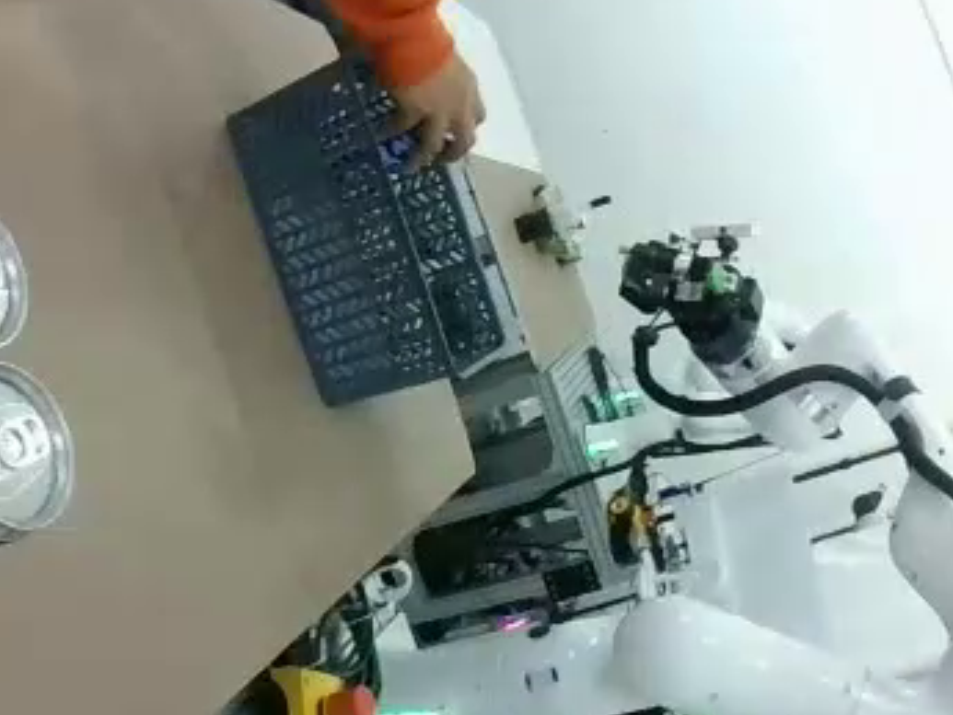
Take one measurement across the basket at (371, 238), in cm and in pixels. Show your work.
True size ≈ 27.8 cm
Opposite edges: (312, 74), (420, 381)
Size in pixels = sqrt((420 - 312)^2 + (381 - 74)^2) = 325 px
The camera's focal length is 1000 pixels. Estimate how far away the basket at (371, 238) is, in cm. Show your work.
Distance from the camera = focal length * true size / size in pixels = 1000 * 27.8 / 325 = 85.5 cm
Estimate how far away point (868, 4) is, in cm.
337.9
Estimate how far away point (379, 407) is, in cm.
100.2
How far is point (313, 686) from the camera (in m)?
0.89
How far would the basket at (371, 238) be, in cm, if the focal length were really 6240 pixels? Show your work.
Distance from the camera = focal length * true size / size in pixels = 6240 * 27.8 / 325 = 533.8 cm
